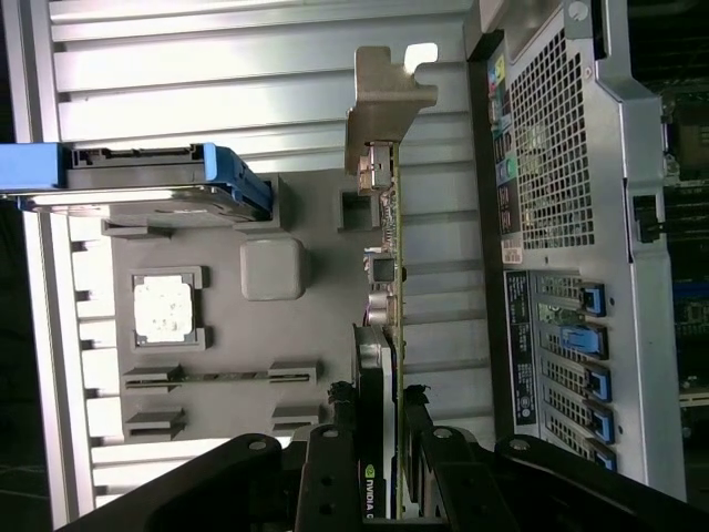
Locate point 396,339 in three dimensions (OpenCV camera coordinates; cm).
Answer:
(1.5, 2.4, 15.1)

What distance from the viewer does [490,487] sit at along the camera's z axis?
81 millimetres

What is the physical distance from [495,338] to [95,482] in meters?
0.346

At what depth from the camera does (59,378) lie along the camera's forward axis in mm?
352

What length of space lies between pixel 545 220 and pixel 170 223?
24.5 cm

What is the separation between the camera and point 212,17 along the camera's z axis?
0.349 metres

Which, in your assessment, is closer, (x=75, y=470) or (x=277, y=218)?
(x=277, y=218)

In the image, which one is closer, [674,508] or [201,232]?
[674,508]

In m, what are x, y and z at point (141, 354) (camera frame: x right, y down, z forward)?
(-0.166, 0.065, 0.340)

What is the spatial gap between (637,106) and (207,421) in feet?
1.126

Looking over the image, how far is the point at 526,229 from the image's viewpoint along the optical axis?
28.6 centimetres

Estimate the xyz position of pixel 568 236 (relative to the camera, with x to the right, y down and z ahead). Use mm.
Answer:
(115, -19, 232)

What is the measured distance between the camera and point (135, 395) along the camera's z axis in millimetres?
323

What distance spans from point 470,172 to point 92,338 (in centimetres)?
33.3

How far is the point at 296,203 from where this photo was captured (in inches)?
13.56

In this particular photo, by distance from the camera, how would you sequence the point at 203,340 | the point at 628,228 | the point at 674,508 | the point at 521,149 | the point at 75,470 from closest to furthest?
the point at 674,508
the point at 628,228
the point at 521,149
the point at 203,340
the point at 75,470

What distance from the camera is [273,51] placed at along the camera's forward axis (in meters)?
0.348

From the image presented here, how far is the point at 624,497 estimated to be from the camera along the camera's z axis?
0.081 metres

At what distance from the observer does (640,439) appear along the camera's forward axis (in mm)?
185

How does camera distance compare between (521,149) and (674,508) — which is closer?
(674,508)

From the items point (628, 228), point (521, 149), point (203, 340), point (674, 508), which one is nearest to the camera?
point (674, 508)

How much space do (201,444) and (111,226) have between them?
0.186 meters

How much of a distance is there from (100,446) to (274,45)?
1.169ft
